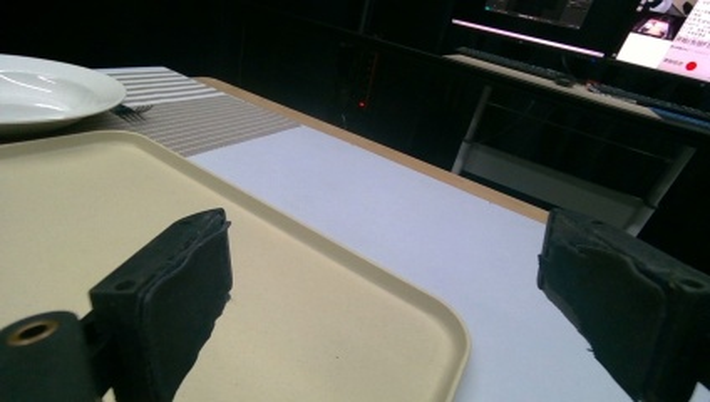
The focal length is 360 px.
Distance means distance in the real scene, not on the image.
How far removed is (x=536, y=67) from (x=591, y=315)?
1.50 metres

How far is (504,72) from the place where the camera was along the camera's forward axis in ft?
3.78

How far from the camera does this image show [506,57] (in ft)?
4.84

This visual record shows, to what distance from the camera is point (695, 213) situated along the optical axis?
4.374ft

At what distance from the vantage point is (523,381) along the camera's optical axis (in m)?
0.22

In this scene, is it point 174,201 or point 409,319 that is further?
point 174,201

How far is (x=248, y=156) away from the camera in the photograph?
40.2 centimetres

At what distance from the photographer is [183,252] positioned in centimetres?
6.8

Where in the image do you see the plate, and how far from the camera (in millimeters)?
(51, 89), 406 millimeters

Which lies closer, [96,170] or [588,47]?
[96,170]

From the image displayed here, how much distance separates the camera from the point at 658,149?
1371 mm

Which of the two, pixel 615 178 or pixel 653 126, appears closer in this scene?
pixel 653 126

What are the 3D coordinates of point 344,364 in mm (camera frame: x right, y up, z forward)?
(-5, -89, 200)

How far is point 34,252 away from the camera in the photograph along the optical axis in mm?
219

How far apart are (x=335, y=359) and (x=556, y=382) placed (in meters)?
0.14

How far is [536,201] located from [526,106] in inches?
16.75

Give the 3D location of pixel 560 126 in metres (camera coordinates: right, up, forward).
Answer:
(0.866, 0.318, 1.516)

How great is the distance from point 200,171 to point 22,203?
0.12 metres
